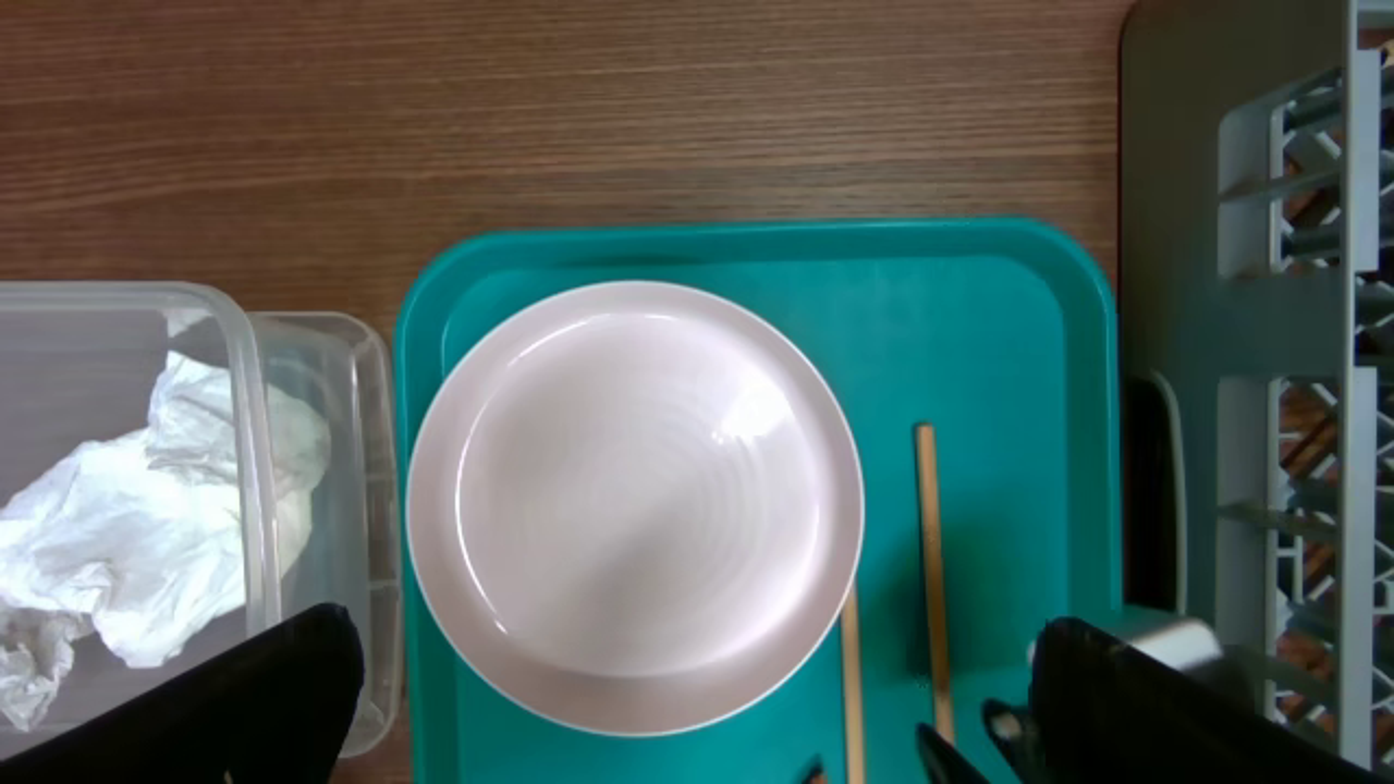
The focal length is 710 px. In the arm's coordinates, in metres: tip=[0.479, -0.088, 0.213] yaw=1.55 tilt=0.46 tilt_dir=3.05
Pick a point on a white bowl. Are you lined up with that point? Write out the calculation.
White bowl: at (637, 480)
Where the gripper would land: (680, 471)
Offset right in the picture ≈ -0.019 m
Offset up in the picture ≈ -0.004 m
Picture right, in the arm's axes = (cos(yaw), sin(yaw)) = (cos(1.55), sin(1.55)) = (0.021, 1.000)
Picture up, in the arm's axes = (-sin(yaw), cos(yaw)) = (-1.000, 0.021)
Move = offset right × picture right + offset up × picture up = -0.019 × (0.021, 1.000) + (-0.004) × (-1.000, 0.021) = (0.004, -0.019) m
Goal = tip + move = (0.479, -0.088) + (0.004, -0.019) = (0.483, -0.107) m
Length of the move = √(0.004² + (-0.019)²) = 0.019 m
Lined up (within 0.02 m)? 0.019 < 0.02, so yes
